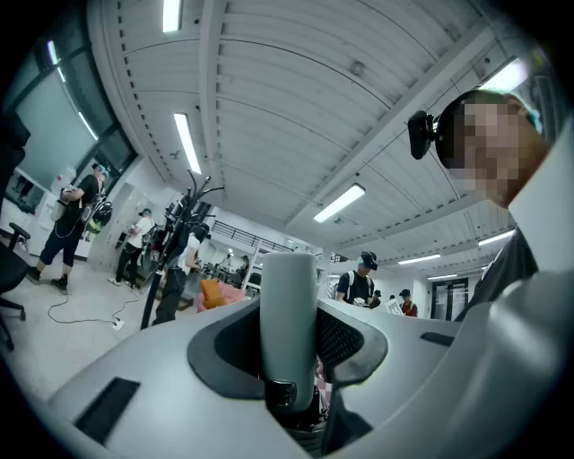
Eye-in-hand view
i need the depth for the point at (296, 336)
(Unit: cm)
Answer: It's about 7 centimetres away.
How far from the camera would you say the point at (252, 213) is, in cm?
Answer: 376 centimetres.
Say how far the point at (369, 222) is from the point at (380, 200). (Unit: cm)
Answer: My estimate is 80 centimetres.
